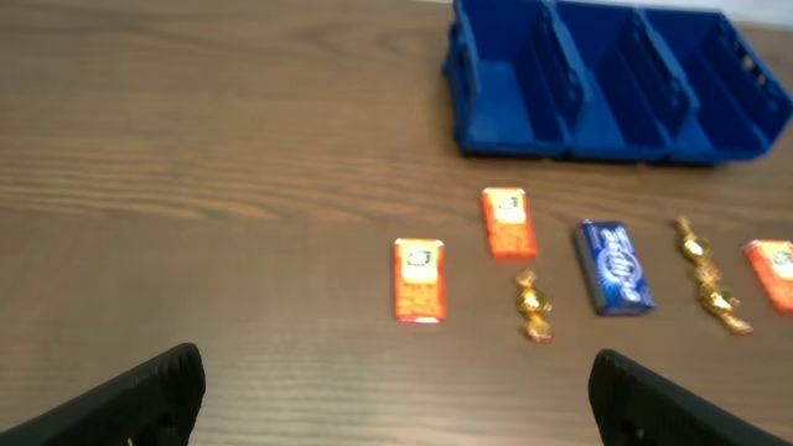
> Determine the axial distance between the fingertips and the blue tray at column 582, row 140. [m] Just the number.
0.31
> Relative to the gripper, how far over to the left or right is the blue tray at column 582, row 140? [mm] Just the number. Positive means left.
-164
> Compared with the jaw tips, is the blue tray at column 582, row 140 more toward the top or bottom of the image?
top
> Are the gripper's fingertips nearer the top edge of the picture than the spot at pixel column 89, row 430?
yes
